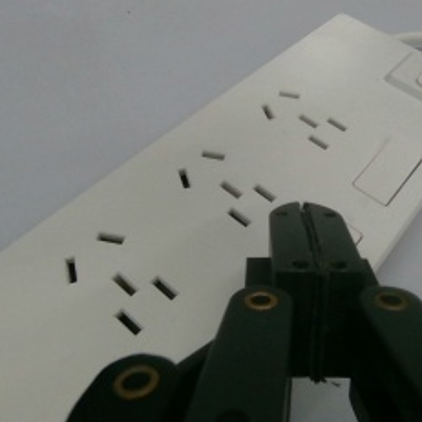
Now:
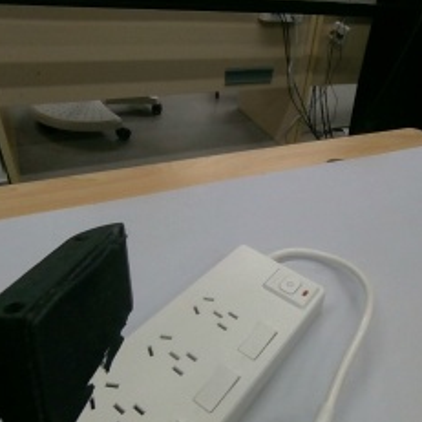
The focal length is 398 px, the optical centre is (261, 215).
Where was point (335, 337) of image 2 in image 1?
out of view
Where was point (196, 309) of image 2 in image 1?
[267, 111]
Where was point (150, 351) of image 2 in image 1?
[184, 179]
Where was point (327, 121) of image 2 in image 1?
out of view
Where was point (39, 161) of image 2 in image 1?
out of view
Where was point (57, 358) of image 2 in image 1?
on the gripper
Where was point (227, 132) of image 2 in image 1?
out of view
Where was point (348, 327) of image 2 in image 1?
out of view
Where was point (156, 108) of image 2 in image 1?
out of view
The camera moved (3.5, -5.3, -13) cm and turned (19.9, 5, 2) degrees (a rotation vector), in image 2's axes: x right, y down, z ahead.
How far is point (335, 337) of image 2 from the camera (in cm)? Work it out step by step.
Match in image 1: out of view, so can't triangulate
Depth ≈ 31.1 cm
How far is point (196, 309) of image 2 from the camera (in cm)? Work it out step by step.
Match in image 1: (267, 111)
Lens distortion: small
With the camera's turn undone = (267, 111) rotated by (-19.9, -5, -2) degrees = (231, 252)
Parallax in y = 252 - 309 = -57 px
Pixels from centre = 252 - 215 = 37 px
Depth = (focal length × move down - pixels from centre × move ahead) / parallax = (398 × (-5.3) - 37 × (-13)) / (-57) = (-2109.4 - (-481)) / (-57) = -1628.4 / (-57) = 28.6 cm
